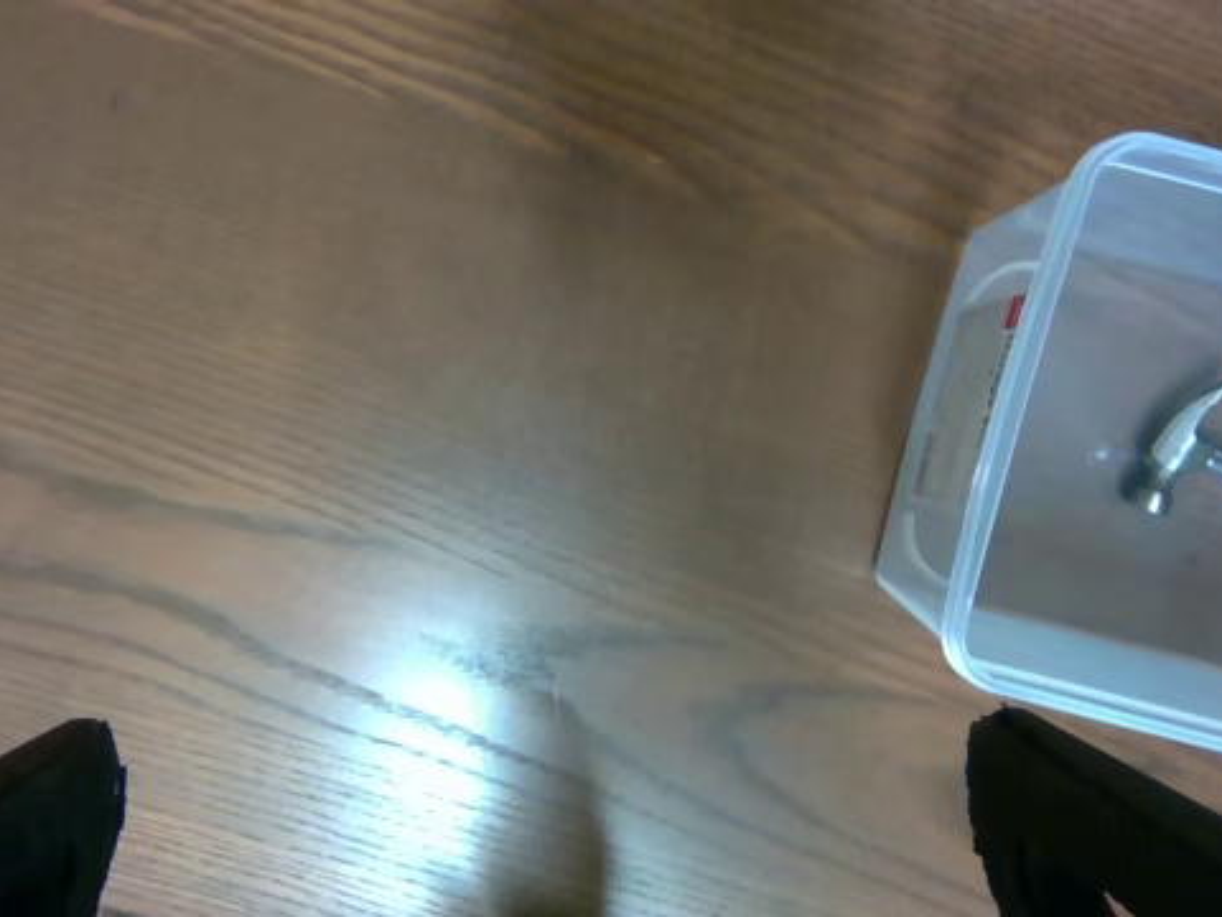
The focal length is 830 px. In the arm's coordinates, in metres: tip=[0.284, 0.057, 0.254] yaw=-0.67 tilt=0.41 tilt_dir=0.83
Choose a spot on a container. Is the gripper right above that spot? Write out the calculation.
Container: at (1179, 276)
Spot straight below the gripper: (551, 506)
Error right in the picture ≈ 0.272 m
Error up in the picture ≈ 0.103 m
Picture right, in the arm's axes = (cos(yaw), sin(yaw)) = (cos(-0.67), sin(-0.67)) = (0.784, -0.621)
Picture up, in the arm's axes = (-sin(yaw), cos(yaw)) = (0.621, 0.784)
Move = error right × picture right + error up × picture up = 0.272 × (0.784, -0.621) + 0.103 × (0.621, 0.784) = (0.277, -0.088) m
New position = tip + move = (0.284, 0.057) + (0.277, -0.088) = (0.561, -0.031) m
Length of the move = √(0.277² + (-0.088)²) = 0.291 m
Lined up (within 0.02 m)? 0.291 ≥ 0.02, so no
